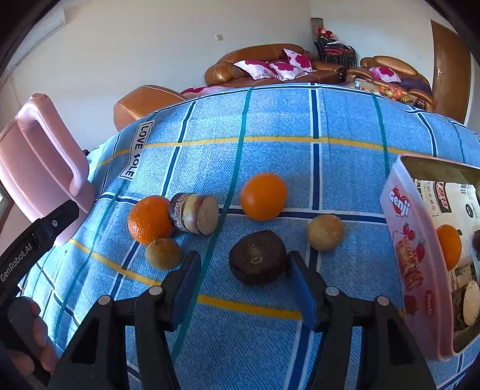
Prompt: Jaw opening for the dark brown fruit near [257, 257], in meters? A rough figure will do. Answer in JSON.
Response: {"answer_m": 0.04}

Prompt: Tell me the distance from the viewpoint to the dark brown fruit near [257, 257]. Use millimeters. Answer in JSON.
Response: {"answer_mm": 107}

